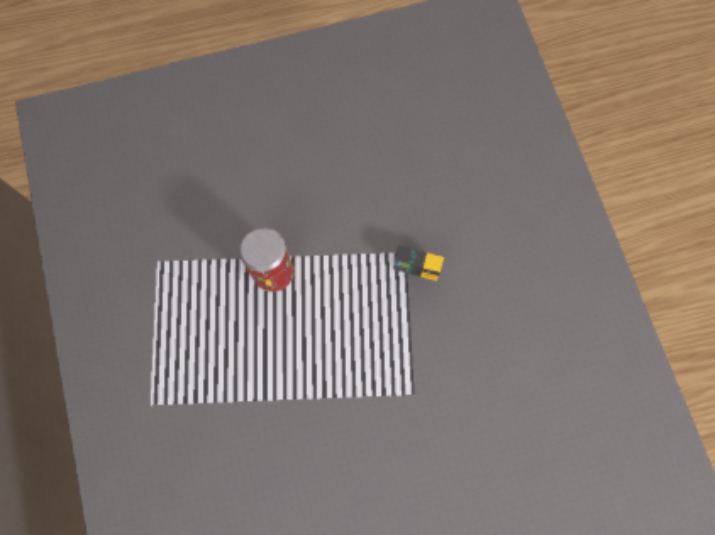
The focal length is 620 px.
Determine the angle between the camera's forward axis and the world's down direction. 17 degrees
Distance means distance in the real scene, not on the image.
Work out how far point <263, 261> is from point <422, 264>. 24.2 centimetres
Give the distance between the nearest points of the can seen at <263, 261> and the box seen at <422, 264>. 15.8 centimetres
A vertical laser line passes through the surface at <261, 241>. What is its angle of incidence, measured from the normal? 0 degrees
